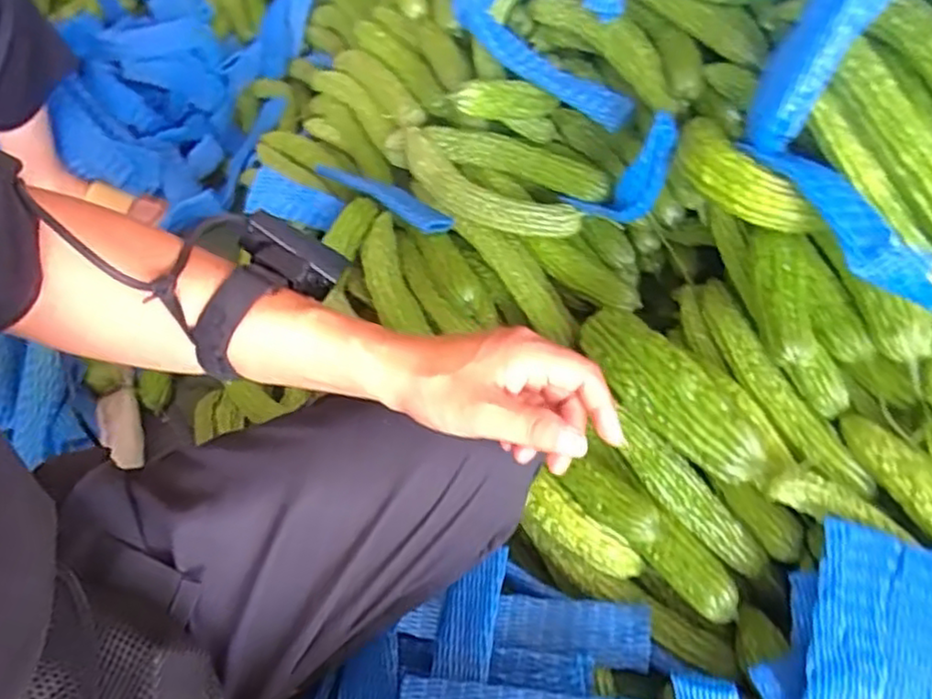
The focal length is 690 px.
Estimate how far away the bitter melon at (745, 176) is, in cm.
65.7
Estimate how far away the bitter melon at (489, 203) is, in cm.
86.6
